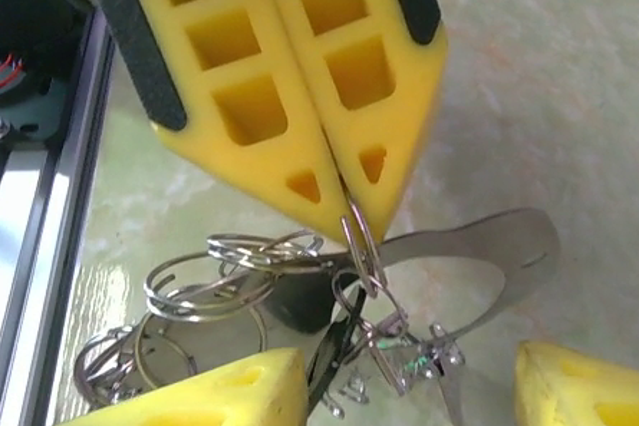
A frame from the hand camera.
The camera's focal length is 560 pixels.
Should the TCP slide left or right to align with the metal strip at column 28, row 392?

Left

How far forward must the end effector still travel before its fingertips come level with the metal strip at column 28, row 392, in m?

0.131 metres

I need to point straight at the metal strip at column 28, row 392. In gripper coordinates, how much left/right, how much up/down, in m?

0.188 metres left; 0.152 metres down

